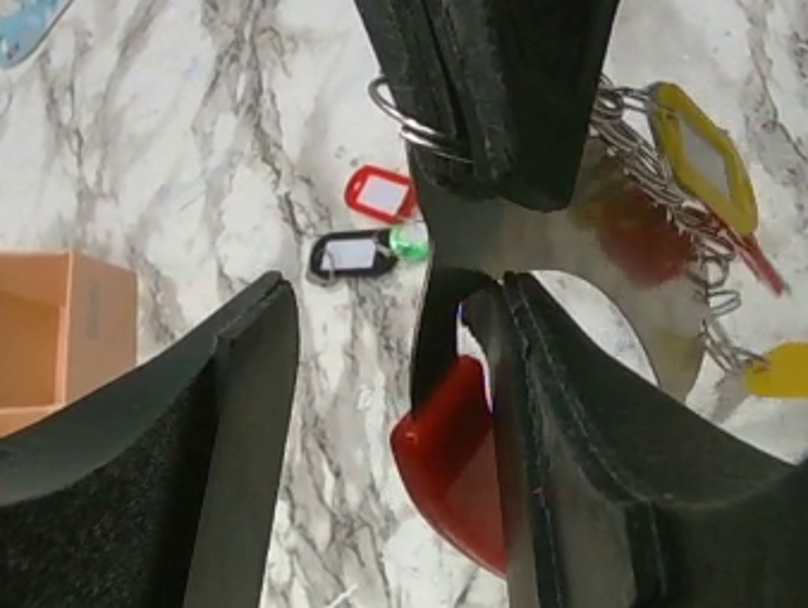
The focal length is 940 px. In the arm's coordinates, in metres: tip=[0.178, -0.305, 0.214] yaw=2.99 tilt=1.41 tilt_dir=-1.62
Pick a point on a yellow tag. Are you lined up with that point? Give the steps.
Yellow tag: at (802, 367)
Where the gripper would land if lowered vertically: (767, 486)
Offset right in the picture ~ 0.018 m
Offset up in the picture ~ 0.034 m
Picture right, in the arm's axes = (cos(yaw), sin(yaw)) = (cos(2.99), sin(2.99)) = (-0.989, 0.151)
Picture up, in the arm's axes = (-sin(yaw), cos(yaw)) = (-0.151, -0.989)
Move = offset right * picture right + offset up * picture up = 0.018 * (-0.989, 0.151) + 0.034 * (-0.151, -0.989) = (-0.023, -0.031) m
Goal = tip + move = (0.178, -0.305) + (-0.023, -0.031) = (0.155, -0.336) m
Distance to move = sqrt((-0.023)**2 + (-0.031)**2) = 0.039 m
Lined up (within 0.02 m)? 0.039 >= 0.02, so no
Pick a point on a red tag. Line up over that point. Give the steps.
Red tag: at (383, 195)
Where the gripper would land if lowered vertically: (767, 486)
Offset right in the picture ~ -0.144 m
Offset up in the picture ~ 0.142 m
Picture right, in the arm's axes = (cos(yaw), sin(yaw)) = (cos(2.99), sin(2.99)) = (-0.989, 0.151)
Picture up, in the arm's axes = (-sin(yaw), cos(yaw)) = (-0.151, -0.989)
Move = offset right * picture right + offset up * picture up = -0.144 * (-0.989, 0.151) + 0.142 * (-0.151, -0.989) = (0.121, -0.162) m
Goal = tip + move = (0.178, -0.305) + (0.121, -0.162) = (0.299, -0.467) m
Distance to move = sqrt(0.121**2 + (-0.162)**2) = 0.202 m
Lined up before moving (within 0.02 m)? 0.202 >= 0.02, so no
